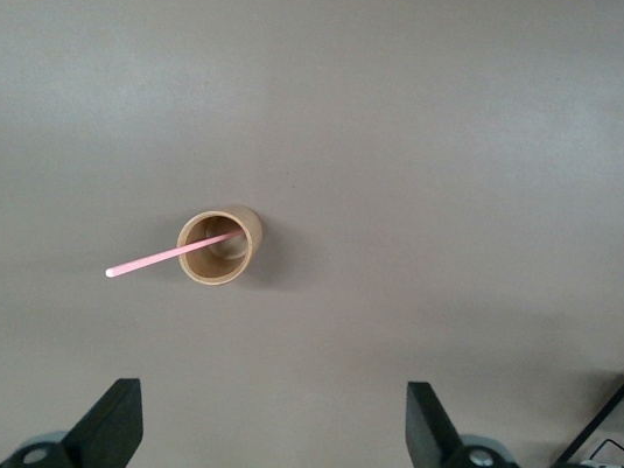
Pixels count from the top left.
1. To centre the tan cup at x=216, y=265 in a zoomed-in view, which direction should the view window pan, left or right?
left
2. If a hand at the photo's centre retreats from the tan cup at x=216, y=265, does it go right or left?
right
